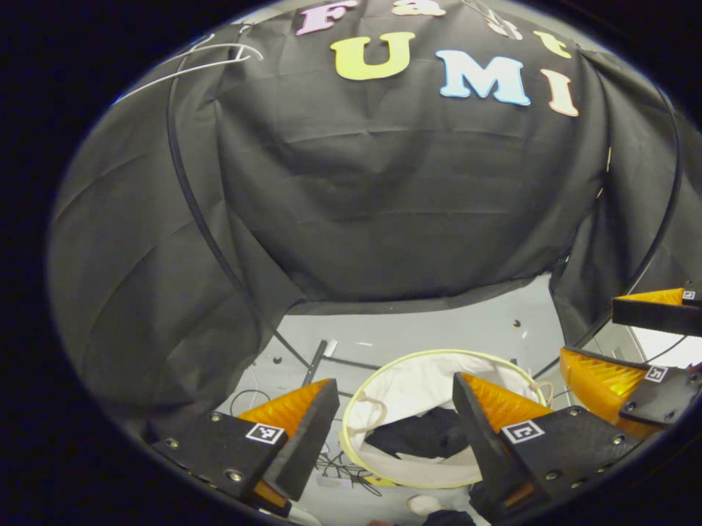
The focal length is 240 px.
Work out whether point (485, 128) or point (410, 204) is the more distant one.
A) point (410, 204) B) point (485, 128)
A
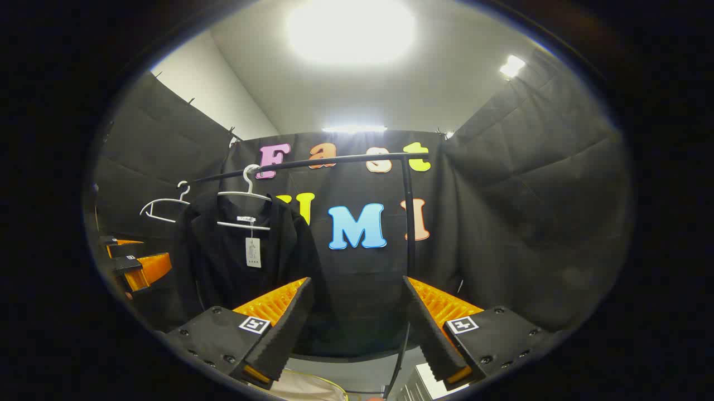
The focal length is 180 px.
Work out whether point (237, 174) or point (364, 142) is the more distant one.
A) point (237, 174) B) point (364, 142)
B
